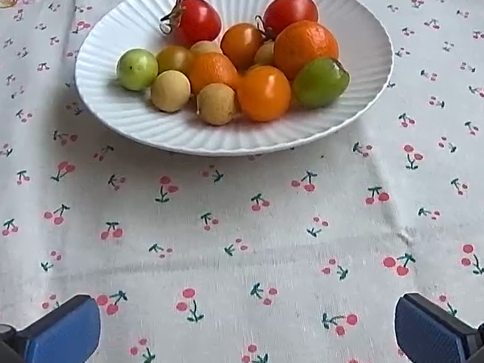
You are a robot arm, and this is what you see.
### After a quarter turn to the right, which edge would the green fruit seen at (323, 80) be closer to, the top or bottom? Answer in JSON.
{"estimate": "bottom"}

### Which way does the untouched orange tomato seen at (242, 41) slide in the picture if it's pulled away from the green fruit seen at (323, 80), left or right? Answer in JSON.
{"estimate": "left"}

